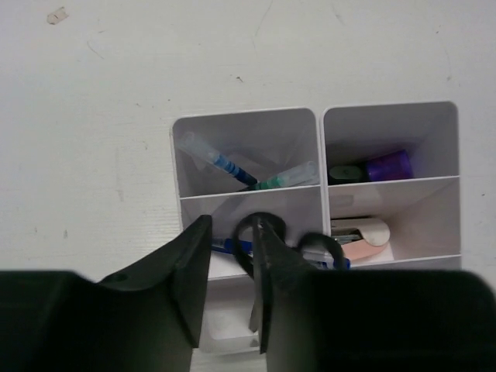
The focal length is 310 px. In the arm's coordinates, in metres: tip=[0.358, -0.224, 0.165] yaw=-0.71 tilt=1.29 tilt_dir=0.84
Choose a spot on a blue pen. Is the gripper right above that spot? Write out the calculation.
Blue pen: pixel (225, 246)
Where the gripper would land: (227, 269)
Gap right in the image ≈ -0.003 m
Gap up in the image ≈ 0.017 m
Image right, in the arm's axes = (cos(yaw), sin(yaw)) = (cos(-0.71), sin(-0.71)) = (0.758, -0.652)
Image up, in the arm's axes = (-sin(yaw), cos(yaw)) = (0.652, 0.758)
Move = gap right × image right + gap up × image up = -0.003 × (0.758, -0.652) + 0.017 × (0.652, 0.758) = (0.009, 0.015) m
Target = tip + move = (0.358, -0.224) + (0.009, 0.015) = (0.367, -0.209) m
Length of the move = √(0.009² + 0.015²) = 0.017 m
Lined up (within 0.02 m)? 0.017 < 0.02, so yes
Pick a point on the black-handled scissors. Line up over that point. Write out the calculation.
Black-handled scissors: pixel (322, 246)
Where the gripper would land: (227, 269)
Gap right in the image ≈ 0.061 m
Gap up in the image ≈ 0.001 m
Image right, in the arm's axes = (cos(yaw), sin(yaw)) = (cos(-0.71), sin(-0.71)) = (0.758, -0.652)
Image up, in the arm's axes = (-sin(yaw), cos(yaw)) = (0.652, 0.758)
Move = gap right × image right + gap up × image up = 0.061 × (0.758, -0.652) + 0.001 × (0.652, 0.758) = (0.047, -0.039) m
Target = tip + move = (0.358, -0.224) + (0.047, -0.039) = (0.405, -0.263) m
Length of the move = √(0.047² + (-0.039)²) = 0.061 m
Already lined up (within 0.02 m)? 0.061 ≥ 0.02, so no
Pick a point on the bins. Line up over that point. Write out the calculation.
Bins: pixel (248, 115)
Where the gripper would land: (227, 269)
Gap right in the image ≈ 0.010 m
Gap up in the image ≈ 0.079 m
Image right, in the arm's axes = (cos(yaw), sin(yaw)) = (cos(-0.71), sin(-0.71)) = (0.758, -0.652)
Image up, in the arm's axes = (-sin(yaw), cos(yaw)) = (0.652, 0.758)
Move = gap right × image right + gap up × image up = 0.010 × (0.758, -0.652) + 0.079 × (0.652, 0.758) = (0.059, 0.053) m
Target = tip + move = (0.358, -0.224) + (0.059, 0.053) = (0.417, -0.171) m
Length of the move = √(0.059² + 0.053²) = 0.079 m
Already lined up (within 0.02 m)? 0.079 ≥ 0.02, so no
